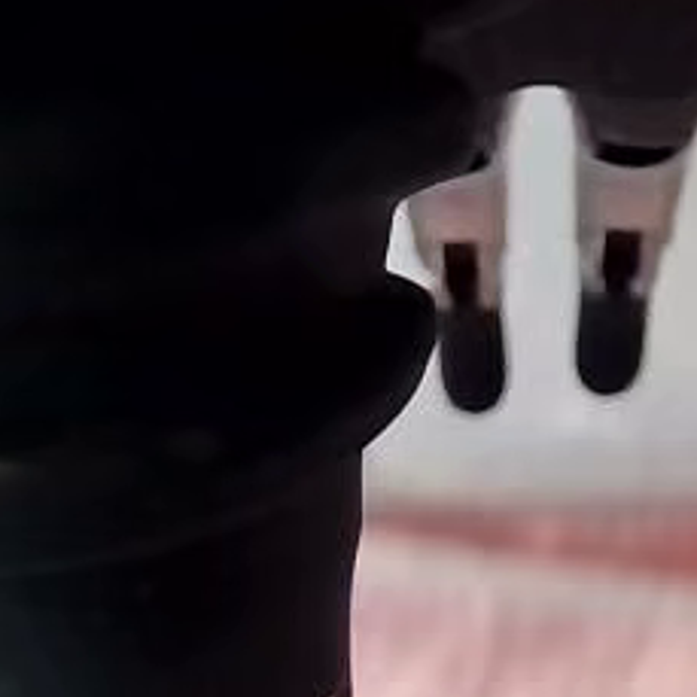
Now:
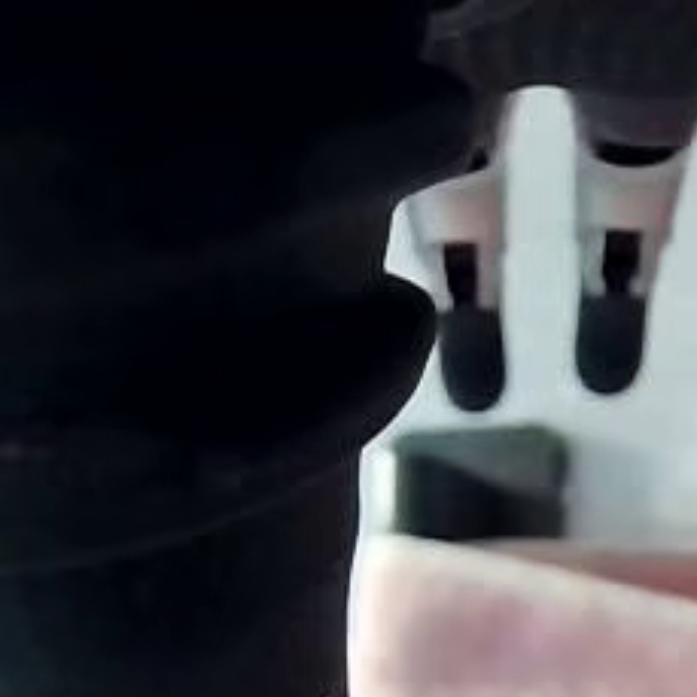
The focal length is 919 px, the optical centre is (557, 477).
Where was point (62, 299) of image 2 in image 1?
on the gripper
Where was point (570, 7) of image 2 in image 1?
on the gripper
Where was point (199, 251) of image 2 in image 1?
on the gripper
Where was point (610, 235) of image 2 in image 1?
on the gripper
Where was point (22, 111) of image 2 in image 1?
on the gripper
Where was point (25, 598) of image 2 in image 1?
on the gripper
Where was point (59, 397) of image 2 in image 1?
on the gripper
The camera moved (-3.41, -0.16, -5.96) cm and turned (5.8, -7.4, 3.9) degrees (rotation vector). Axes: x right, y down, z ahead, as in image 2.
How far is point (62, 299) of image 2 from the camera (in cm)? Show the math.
Match in image 1: it moves with the camera, so can't triangulate
Depth: about 4.9 cm
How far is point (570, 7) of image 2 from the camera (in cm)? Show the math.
Match in image 1: it moves with the camera, so can't triangulate
Depth: about 7.4 cm
